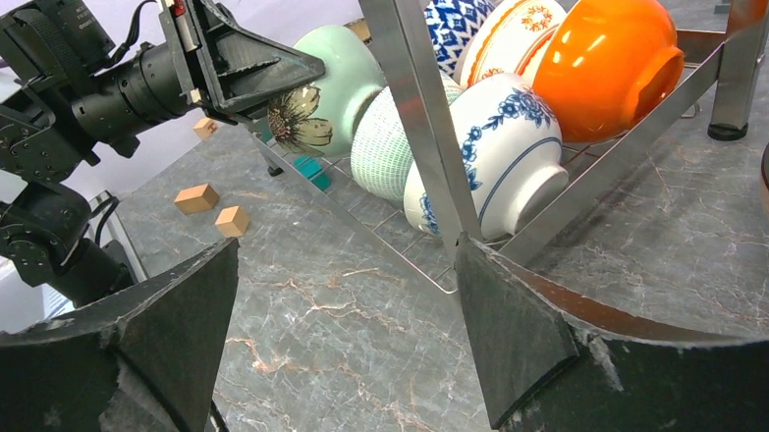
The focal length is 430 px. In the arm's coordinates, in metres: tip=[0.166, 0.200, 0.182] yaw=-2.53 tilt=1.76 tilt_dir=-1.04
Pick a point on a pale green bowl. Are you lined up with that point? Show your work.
Pale green bowl: pixel (329, 69)
Where the gripper would land if lowered straight down: below the picture
Offset right in the picture ≈ -0.022 m
Offset up in the picture ≈ 0.209 m
Picture right, in the arm's axes = (cos(yaw), sin(yaw)) = (cos(-2.53), sin(-2.53)) = (-0.819, -0.574)
Picture up, in the arm's axes = (-sin(yaw), cos(yaw)) = (0.574, -0.819)
Move = offset right × picture right + offset up × picture up = -0.022 × (-0.819, -0.574) + 0.209 × (0.574, -0.819) = (0.138, -0.159) m
Target = tip + move = (0.166, 0.200) + (0.138, -0.159) = (0.304, 0.041) m
Length of the move = √(0.138² + (-0.159)²) = 0.211 m
Lined up (within 0.02 m)? 0.211 ≥ 0.02, so no
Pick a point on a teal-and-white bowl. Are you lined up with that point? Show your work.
Teal-and-white bowl: pixel (388, 146)
Where the gripper would land if lowered straight down: below the picture
Offset right in the picture ≈ 0.005 m
Offset up in the picture ≈ 0.148 m
Picture right, in the arm's axes = (cos(yaw), sin(yaw)) = (cos(-2.53), sin(-2.53)) = (-0.819, -0.574)
Picture up, in the arm's axes = (-sin(yaw), cos(yaw)) = (0.574, -0.819)
Move = offset right × picture right + offset up × picture up = 0.005 × (-0.819, -0.574) + 0.148 × (0.574, -0.819) = (0.081, -0.124) m
Target = tip + move = (0.166, 0.200) + (0.081, -0.124) = (0.247, 0.076) m
Length of the move = √(0.081² + (-0.124)²) = 0.148 m
Lined up (within 0.02 m)? 0.148 ≥ 0.02, so no
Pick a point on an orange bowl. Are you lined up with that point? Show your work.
Orange bowl: pixel (609, 54)
Where the gripper would land if lowered straight down: below the picture
Offset right in the picture ≈ 0.153 m
Offset up in the picture ≈ 0.153 m
Picture right, in the arm's axes = (cos(yaw), sin(yaw)) = (cos(-2.53), sin(-2.53)) = (-0.819, -0.574)
Picture up, in the arm's axes = (-sin(yaw), cos(yaw)) = (0.574, -0.819)
Move = offset right × picture right + offset up × picture up = 0.153 × (-0.819, -0.574) + 0.153 × (0.574, -0.819) = (-0.037, -0.213) m
Target = tip + move = (0.166, 0.200) + (-0.037, -0.213) = (0.129, -0.013) m
Length of the move = √((-0.037)² + (-0.213)²) = 0.216 m
Lined up (within 0.02 m)? 0.216 ≥ 0.02, so no
